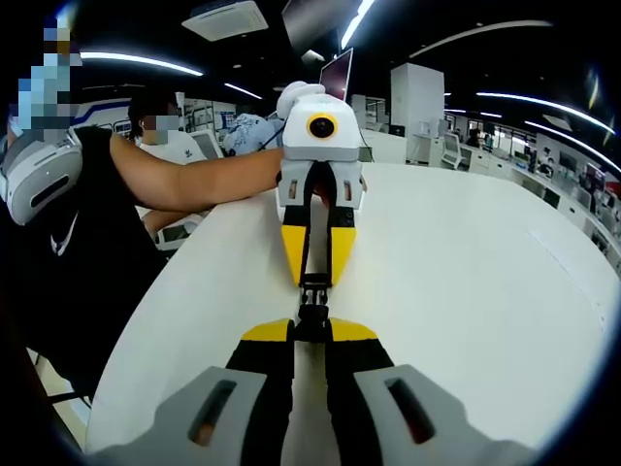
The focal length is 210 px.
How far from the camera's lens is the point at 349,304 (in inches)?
5.89

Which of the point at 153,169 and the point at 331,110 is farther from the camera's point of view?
the point at 153,169

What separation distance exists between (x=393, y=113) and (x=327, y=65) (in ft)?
15.539

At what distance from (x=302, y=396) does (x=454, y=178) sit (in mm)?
650

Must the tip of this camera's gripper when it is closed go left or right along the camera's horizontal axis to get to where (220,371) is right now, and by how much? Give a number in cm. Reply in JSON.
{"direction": "left", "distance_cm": 4.4}

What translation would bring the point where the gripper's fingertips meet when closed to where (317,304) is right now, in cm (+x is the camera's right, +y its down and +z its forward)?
(-0.5, 0.0, 1.9)

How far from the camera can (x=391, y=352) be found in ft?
0.357

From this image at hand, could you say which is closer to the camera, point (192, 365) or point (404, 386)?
point (404, 386)

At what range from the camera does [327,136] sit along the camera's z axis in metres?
0.162

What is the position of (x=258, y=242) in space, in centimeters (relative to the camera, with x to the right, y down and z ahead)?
(-5.9, 1.3, 23.0)

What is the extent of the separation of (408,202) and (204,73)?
529.6 centimetres

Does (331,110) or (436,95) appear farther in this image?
(436,95)

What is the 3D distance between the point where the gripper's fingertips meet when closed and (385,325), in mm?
45

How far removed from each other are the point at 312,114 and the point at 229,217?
0.656 ft

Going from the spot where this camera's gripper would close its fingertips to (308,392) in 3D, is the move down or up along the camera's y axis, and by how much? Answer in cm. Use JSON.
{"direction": "down", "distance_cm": 3.8}

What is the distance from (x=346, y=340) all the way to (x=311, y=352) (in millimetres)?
42

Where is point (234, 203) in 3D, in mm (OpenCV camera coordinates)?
(-132, -48, 340)

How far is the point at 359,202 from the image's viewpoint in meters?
0.186

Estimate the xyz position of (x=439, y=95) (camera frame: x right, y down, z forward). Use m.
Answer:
(3.008, -3.144, 3.232)

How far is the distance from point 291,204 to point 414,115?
490.9cm

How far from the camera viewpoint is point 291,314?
144 millimetres

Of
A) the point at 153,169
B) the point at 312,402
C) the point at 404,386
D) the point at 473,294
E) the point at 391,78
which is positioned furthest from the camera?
the point at 391,78

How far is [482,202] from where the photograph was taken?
1.086 feet

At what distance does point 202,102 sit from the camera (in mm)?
4193

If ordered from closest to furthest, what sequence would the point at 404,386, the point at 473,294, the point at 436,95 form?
the point at 404,386, the point at 473,294, the point at 436,95

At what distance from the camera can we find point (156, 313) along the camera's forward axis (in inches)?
5.23

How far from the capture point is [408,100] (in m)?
3.513
